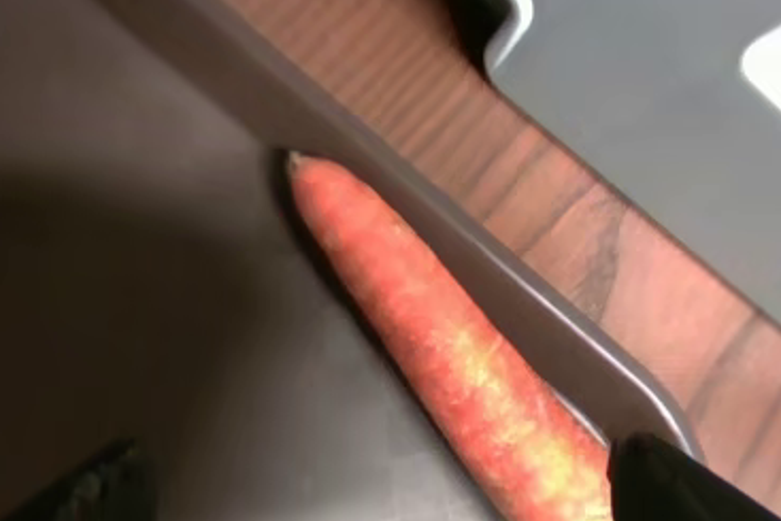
Query: Which way is the carrot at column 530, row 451 from the gripper, left or right?
A: right
B: left
Result: A
Query: Where along the depth axis is the carrot, counting from the camera?
A: 12.3 in
B: 8.3 in
C: 3.8 in
D: 5.6 in
Result: D
